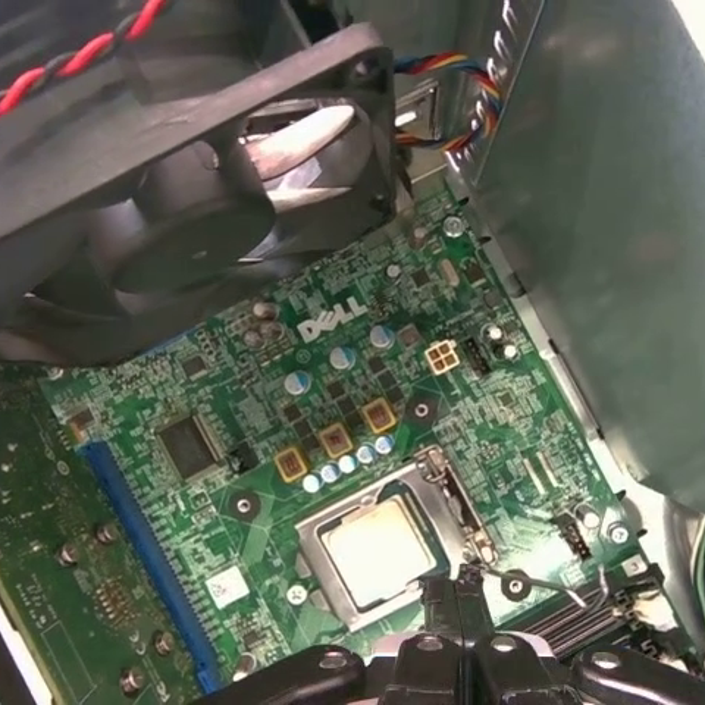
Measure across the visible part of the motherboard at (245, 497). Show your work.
Real size ≈ 18.2 cm
Endpoints: (2, 595), (551, 374)
Size in the image = sqrt((551 - 2)^2 + (595 - 374)^2) = 592 px
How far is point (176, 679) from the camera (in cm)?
18.9
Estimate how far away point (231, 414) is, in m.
0.218
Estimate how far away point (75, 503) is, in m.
0.185
